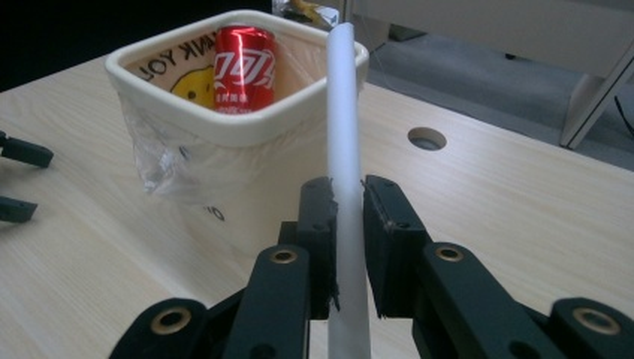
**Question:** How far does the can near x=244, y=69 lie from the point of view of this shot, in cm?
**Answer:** 28.3 centimeters.

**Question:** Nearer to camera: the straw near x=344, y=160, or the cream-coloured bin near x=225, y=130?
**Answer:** The straw.

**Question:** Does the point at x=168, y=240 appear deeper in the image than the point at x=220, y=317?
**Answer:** Yes.

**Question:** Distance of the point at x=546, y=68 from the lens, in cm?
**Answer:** 200.8 centimeters.

